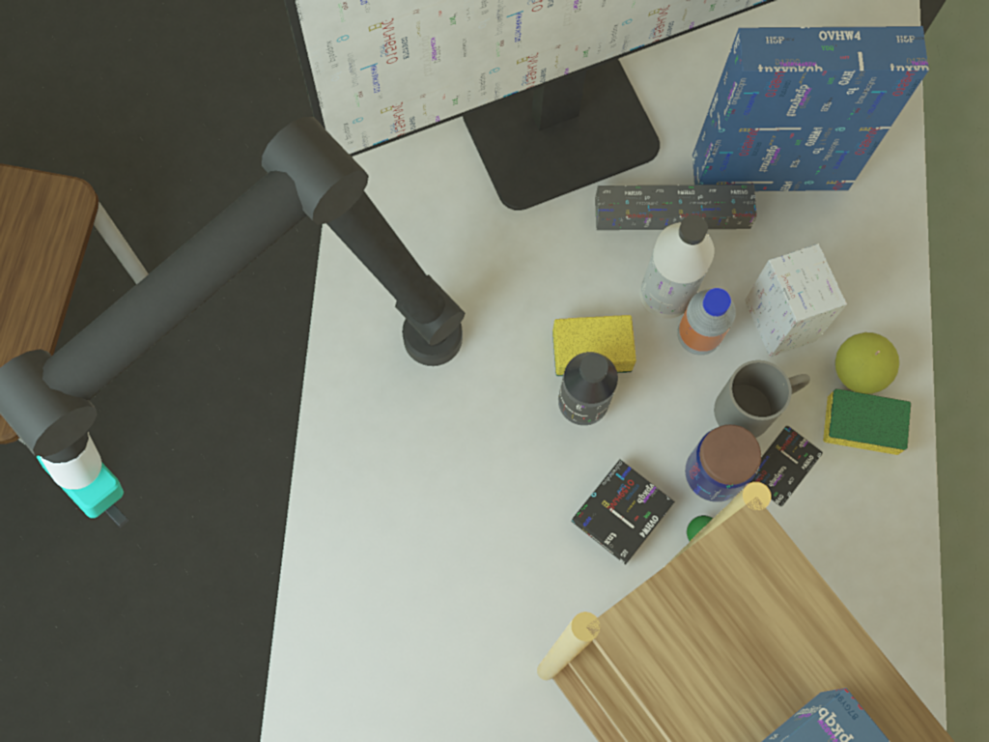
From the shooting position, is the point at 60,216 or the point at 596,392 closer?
the point at 596,392

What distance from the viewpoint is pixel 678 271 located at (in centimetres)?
137.6

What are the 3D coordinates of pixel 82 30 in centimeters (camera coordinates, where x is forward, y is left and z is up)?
(256.6, 85.5, 70.7)

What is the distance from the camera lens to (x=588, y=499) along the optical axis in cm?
141.7

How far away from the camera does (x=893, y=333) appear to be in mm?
1511

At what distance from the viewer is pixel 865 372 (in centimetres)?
143.2

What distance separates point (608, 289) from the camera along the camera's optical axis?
1.522 m

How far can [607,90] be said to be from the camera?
159.2cm

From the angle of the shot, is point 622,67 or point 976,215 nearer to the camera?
point 622,67

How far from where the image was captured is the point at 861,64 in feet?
4.230

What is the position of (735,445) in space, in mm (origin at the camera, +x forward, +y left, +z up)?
(1361, -265, -82)

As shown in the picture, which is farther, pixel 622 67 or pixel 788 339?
pixel 622 67

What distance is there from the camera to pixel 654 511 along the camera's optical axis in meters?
1.414

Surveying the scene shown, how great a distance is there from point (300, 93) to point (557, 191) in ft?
3.753

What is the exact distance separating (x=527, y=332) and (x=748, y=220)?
1.007ft

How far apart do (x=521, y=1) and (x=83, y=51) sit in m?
1.587

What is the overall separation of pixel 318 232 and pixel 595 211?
1010 millimetres
